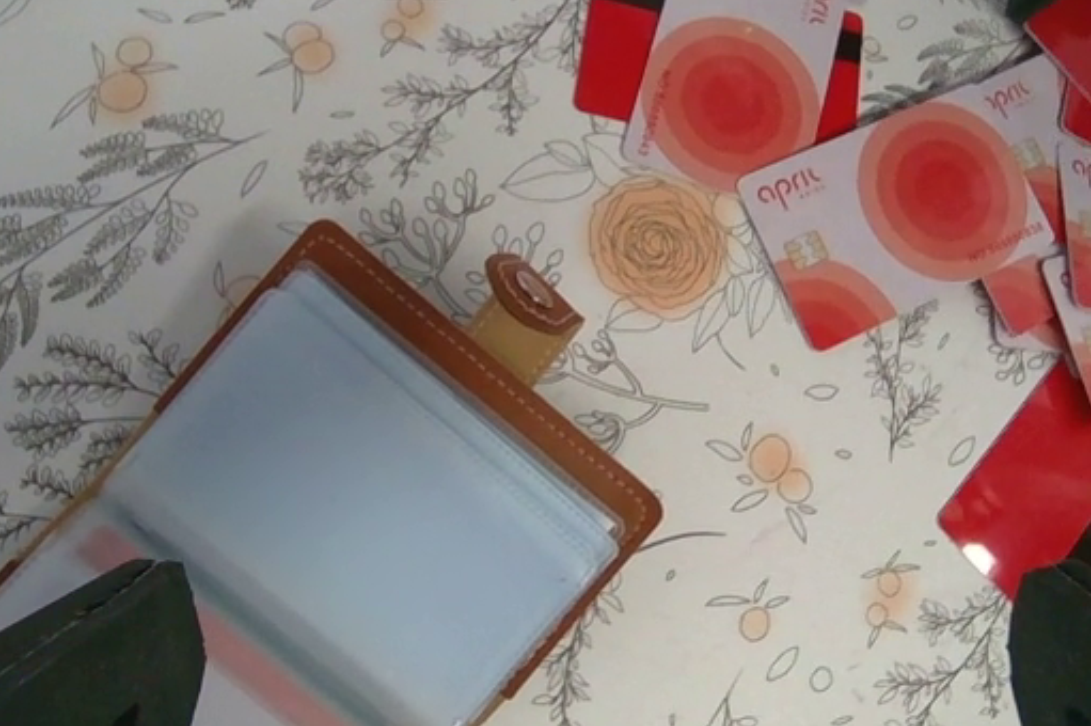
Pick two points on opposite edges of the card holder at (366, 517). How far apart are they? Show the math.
True size ~ 9.8 cm
Edges: (152, 415), (485, 715)
Apparent size = sqrt((485 - 152)**2 + (715 - 415)**2) = 448 px
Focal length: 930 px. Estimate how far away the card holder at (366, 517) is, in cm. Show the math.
Depth = focal length * true size / apparent size = 930 * 9.8 / 448 = 20.3 cm
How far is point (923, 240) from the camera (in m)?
0.272
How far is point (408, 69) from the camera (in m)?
0.249
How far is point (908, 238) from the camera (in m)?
0.271
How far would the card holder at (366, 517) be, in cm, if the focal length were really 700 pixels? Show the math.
Depth = focal length * true size / apparent size = 700 * 9.8 / 448 = 15.3 cm
